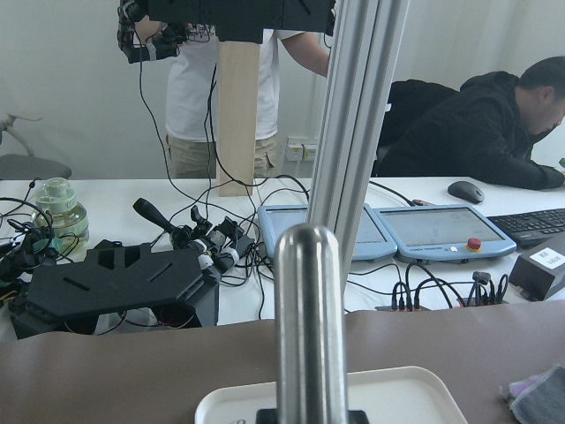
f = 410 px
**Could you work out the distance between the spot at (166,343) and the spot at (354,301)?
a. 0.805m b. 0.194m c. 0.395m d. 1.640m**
c

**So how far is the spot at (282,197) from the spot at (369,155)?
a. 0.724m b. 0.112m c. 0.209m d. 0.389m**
a

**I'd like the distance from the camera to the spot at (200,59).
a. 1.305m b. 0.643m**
a

